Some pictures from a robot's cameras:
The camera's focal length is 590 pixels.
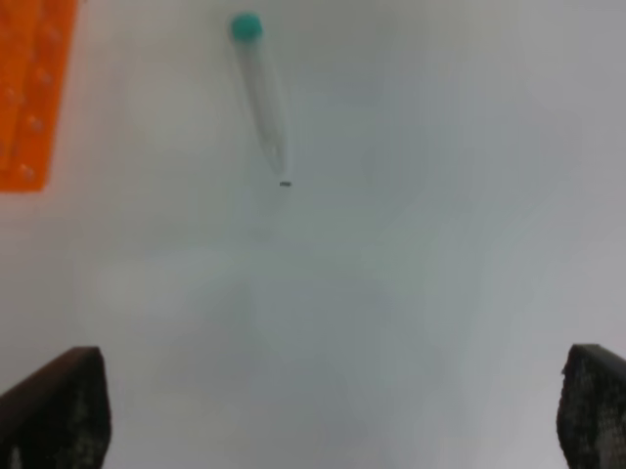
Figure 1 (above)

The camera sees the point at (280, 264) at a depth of 15.3 inches.
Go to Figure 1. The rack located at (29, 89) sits 15.4 inches from the camera.
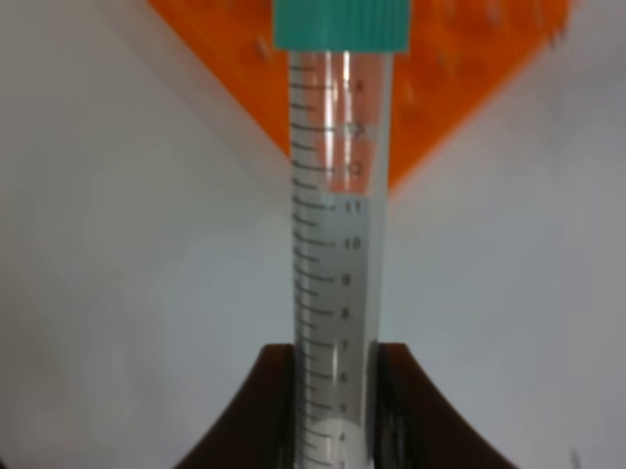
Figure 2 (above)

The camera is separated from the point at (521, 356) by 12.7 inches.
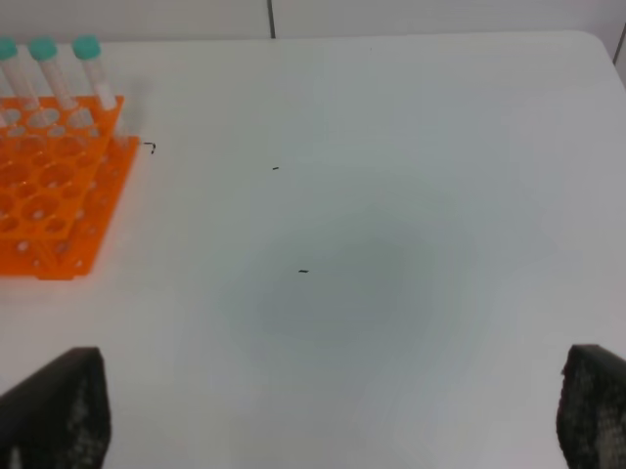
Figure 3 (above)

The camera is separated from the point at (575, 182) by 20.8 inches.
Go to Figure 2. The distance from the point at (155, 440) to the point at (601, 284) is 10.0 inches.
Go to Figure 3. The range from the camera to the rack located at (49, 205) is 18.5 inches.
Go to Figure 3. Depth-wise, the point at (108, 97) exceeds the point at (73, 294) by 2.8 inches.
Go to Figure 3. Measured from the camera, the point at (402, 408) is 15.4 inches away.
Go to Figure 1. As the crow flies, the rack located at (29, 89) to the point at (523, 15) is 13.7 inches.
